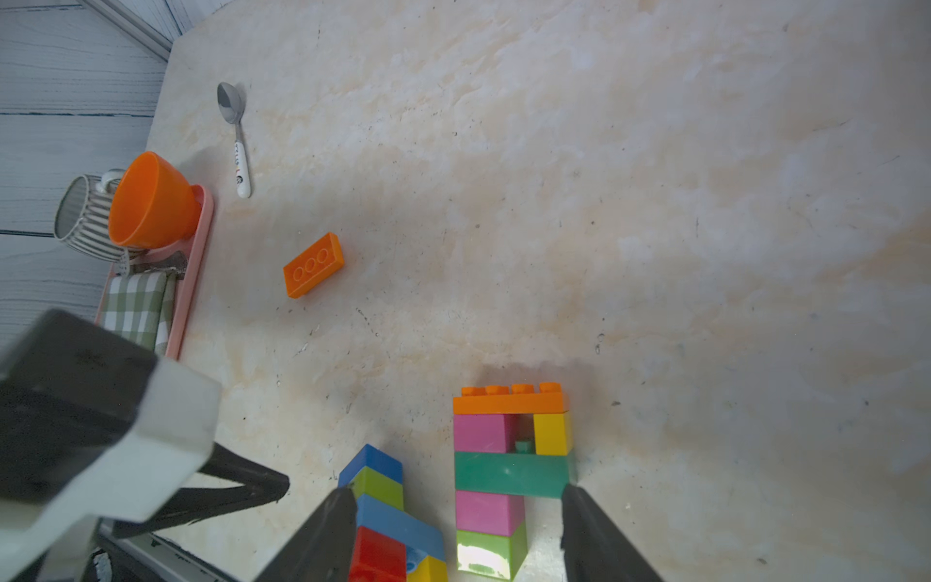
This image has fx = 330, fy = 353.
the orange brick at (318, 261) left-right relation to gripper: left
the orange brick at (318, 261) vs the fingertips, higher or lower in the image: higher
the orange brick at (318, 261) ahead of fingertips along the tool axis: 217 millimeters
